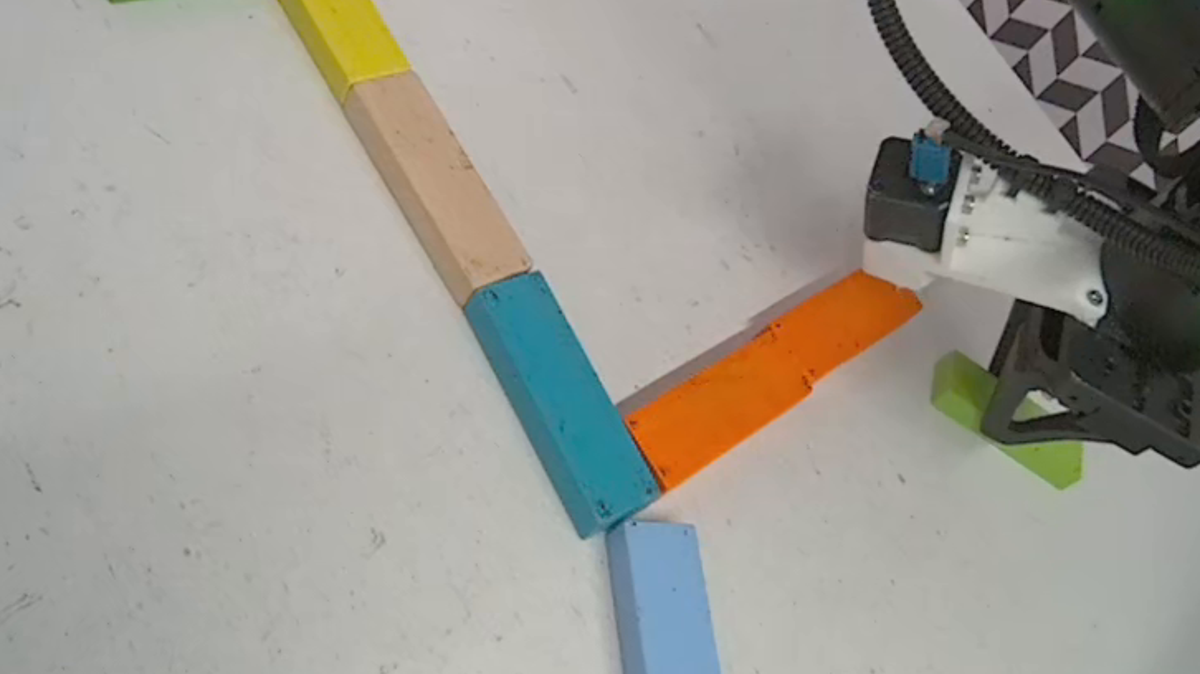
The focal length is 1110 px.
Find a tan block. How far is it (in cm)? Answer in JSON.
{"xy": [412, 146], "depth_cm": 42.0}
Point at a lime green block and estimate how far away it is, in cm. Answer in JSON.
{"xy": [962, 387], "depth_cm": 48.1}
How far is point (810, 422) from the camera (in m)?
0.458
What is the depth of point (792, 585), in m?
0.409
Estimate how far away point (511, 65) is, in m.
0.488
